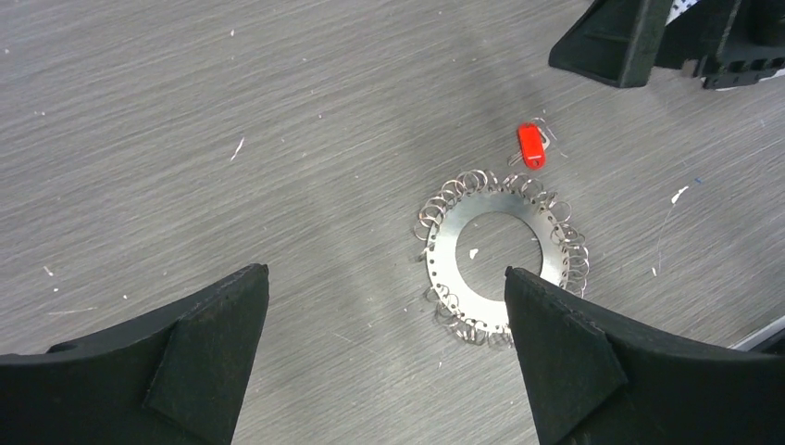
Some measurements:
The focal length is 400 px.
Input: Give me the side offset to the red tag, measured from the fingertips. In inches, please. Number only. Use signs: + is right.
Output: 5.6
Input: How much approach distance remains between the fingertips and the red tag, in inches? Number only.
Output: 9.0
